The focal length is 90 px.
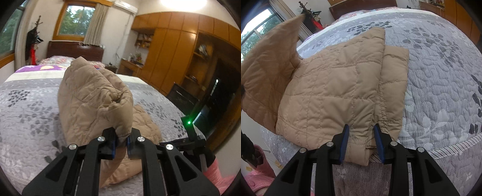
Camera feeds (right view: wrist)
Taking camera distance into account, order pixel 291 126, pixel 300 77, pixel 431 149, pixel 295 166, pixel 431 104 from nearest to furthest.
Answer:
pixel 295 166
pixel 431 149
pixel 431 104
pixel 291 126
pixel 300 77

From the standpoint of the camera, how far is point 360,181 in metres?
0.10

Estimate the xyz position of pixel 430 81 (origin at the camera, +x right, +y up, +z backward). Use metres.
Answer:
(0.116, 0.036, -0.122)

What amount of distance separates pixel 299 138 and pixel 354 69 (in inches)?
5.93

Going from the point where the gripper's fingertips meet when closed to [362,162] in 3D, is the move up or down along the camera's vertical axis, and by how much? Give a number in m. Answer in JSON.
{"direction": "down", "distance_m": 0.038}

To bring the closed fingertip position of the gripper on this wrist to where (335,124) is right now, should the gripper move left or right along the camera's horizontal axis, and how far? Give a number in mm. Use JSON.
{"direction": "left", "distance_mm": 37}

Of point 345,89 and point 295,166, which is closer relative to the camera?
point 295,166

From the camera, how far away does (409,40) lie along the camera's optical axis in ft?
0.56

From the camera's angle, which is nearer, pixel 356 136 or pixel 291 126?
pixel 356 136

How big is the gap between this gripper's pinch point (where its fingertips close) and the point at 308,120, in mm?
88

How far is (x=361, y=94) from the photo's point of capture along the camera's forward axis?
116 millimetres

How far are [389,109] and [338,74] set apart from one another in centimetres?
9.2

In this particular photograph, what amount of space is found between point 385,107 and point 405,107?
0.03 meters

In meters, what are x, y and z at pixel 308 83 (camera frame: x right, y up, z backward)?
(-0.103, 0.037, -0.156)

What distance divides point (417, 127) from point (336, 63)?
0.548 feet

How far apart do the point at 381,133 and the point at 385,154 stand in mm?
28

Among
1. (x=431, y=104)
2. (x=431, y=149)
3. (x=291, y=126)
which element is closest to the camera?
(x=431, y=149)

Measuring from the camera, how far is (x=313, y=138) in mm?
120

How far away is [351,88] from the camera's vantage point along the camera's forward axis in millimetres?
122

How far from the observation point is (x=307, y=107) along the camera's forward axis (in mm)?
136

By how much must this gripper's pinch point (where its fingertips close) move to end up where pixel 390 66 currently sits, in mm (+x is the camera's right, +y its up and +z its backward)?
(43, 92, -1)

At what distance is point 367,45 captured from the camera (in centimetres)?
13.9

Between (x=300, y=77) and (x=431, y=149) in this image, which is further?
(x=300, y=77)

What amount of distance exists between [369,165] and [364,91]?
104mm

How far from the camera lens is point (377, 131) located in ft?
0.32

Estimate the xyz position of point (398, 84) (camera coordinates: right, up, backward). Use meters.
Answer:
(0.051, 0.025, -0.118)

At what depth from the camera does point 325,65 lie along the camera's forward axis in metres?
0.16
